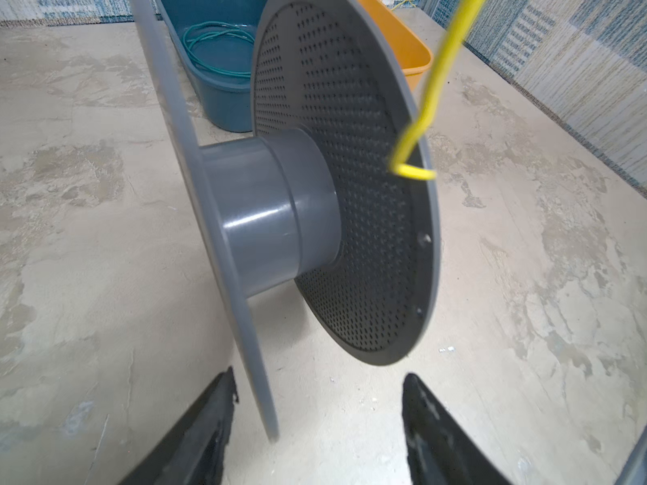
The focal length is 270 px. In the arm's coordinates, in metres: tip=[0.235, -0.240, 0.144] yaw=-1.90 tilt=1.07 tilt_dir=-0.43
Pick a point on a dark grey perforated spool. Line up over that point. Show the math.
Dark grey perforated spool: pixel (329, 85)
Going straight down, the gripper lands at: (284, 414)
Offset right in the picture ≈ -0.002 m
Offset up in the picture ≈ 0.099 m
Picture right, in the arm's axes = (cos(yaw), sin(yaw)) = (cos(-1.90), sin(-1.90)) = (-0.323, -0.946)
Picture up, in the arm's axes = (-sin(yaw), cos(yaw)) = (0.946, -0.323)
Move = offset right · picture right + offset up · picture up = -0.002 · (-0.323, -0.946) + 0.099 · (0.946, -0.323) = (0.094, -0.030) m
Goal = tip + move = (0.235, -0.240) + (0.094, -0.030) = (0.329, -0.270) m
Length of the move = √(0.094² + (-0.030)²) = 0.099 m
Lined up to begin with (within 0.02 m)? 0.099 ≥ 0.02, so no
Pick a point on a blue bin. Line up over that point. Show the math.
Blue bin: pixel (221, 91)
Going straight down, the gripper lands at: (284, 414)
Offset right in the picture ≈ -0.083 m
Offset up in the picture ≈ 0.257 m
Picture right, in the arm's axes = (cos(yaw), sin(yaw)) = (cos(-1.90), sin(-1.90)) = (-0.323, -0.946)
Picture up, in the arm's axes = (-sin(yaw), cos(yaw)) = (0.946, -0.323)
Move = offset right · picture right + offset up · picture up = -0.083 · (-0.323, -0.946) + 0.257 · (0.946, -0.323) = (0.270, -0.004) m
Goal = tip + move = (0.235, -0.240) + (0.270, -0.004) = (0.505, -0.244) m
Length of the move = √(0.270² + (-0.004)²) = 0.270 m
Lined up to begin with (within 0.02 m)? 0.270 ≥ 0.02, so no
